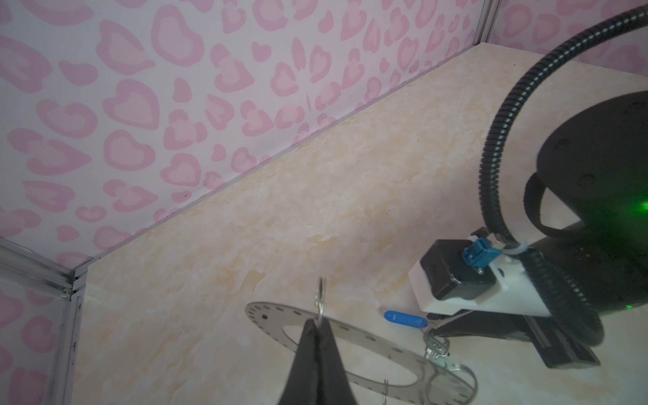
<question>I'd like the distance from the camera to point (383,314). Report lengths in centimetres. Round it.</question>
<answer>Roughly 29 centimetres</answer>
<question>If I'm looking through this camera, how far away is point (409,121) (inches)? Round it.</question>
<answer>Roughly 20 inches</answer>
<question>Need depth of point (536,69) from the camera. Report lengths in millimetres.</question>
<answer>Roughly 119 millimetres</answer>
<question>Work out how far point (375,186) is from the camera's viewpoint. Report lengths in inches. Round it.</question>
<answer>Roughly 16 inches</answer>
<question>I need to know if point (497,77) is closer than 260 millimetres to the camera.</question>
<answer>No</answer>
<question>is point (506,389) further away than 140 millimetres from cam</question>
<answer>Yes</answer>
